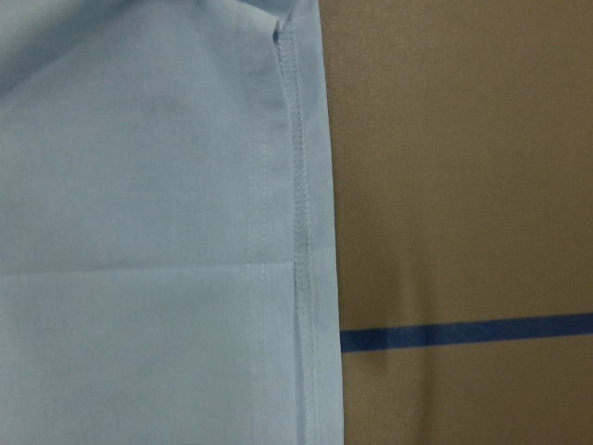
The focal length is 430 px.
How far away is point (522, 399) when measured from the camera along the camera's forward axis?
0.195 m

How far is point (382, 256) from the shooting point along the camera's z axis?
19.2 centimetres

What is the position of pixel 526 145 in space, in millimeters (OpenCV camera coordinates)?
(107, -36, 201)

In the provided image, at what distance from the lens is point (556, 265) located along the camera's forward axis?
0.200m

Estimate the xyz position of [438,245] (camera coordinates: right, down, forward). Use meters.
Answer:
(0.064, 0.011, 0.195)

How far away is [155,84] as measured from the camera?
18.5 cm

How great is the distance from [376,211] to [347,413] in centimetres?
9.0

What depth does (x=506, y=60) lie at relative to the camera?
201 millimetres

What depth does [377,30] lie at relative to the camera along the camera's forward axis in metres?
0.196

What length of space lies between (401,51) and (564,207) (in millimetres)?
106

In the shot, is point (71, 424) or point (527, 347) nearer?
point (71, 424)

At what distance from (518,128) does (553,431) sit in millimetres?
141

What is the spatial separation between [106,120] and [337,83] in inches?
4.03

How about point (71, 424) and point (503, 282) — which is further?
point (503, 282)

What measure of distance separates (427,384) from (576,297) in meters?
0.082

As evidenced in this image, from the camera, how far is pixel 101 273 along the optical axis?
0.179 metres

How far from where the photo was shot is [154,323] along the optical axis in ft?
0.587

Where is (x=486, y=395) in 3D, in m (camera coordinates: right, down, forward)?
(0.086, 0.079, 0.194)

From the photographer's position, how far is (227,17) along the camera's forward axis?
0.189 metres

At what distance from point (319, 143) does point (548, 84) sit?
0.114 metres
